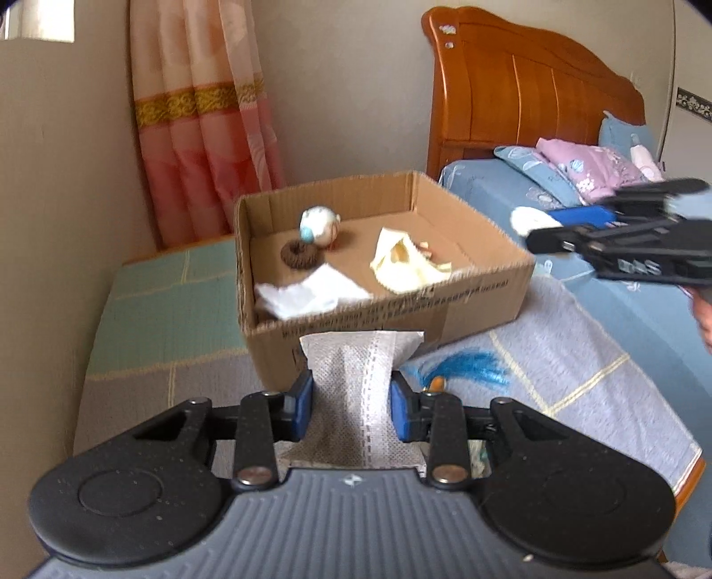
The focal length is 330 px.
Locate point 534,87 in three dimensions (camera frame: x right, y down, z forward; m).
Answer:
(0.751, -0.873, 1.007)

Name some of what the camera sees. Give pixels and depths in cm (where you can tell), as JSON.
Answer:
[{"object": "cardboard box", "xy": [445, 307], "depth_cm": 25.6}, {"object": "small ball", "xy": [318, 226], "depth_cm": 36.6}, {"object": "brown scrunchie", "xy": [304, 257], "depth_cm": 36.0}, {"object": "cream cloth", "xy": [407, 263], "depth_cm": 30.5}, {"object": "grey-white cloth", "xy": [356, 383]}, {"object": "white tissue", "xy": [307, 294], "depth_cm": 30.3}]

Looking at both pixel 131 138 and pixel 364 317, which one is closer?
pixel 364 317

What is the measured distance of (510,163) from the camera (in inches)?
41.13

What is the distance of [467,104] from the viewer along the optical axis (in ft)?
3.189

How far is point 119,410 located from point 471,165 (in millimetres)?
1168

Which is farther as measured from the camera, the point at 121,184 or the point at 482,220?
the point at 121,184

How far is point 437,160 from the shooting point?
3.623ft

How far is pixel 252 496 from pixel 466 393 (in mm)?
238

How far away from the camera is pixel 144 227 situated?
591 mm

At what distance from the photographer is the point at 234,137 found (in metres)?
0.644

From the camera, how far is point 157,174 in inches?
23.46

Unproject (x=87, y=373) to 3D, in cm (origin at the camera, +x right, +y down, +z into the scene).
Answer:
(-27.7, 7.7, 25.9)

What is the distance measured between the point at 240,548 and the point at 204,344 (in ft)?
0.940

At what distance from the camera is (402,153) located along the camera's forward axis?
1.219m

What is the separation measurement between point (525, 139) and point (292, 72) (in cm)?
93.1

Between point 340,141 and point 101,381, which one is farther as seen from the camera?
point 340,141

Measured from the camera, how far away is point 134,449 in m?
0.058
